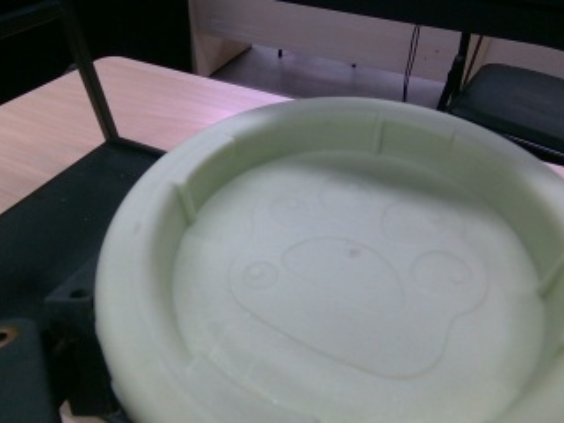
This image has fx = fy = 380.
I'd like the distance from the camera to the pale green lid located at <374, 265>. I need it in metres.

0.08 metres

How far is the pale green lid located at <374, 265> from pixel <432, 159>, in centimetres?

5 centimetres

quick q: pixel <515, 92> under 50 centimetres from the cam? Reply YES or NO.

NO

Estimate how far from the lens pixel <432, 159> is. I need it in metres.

0.11 metres

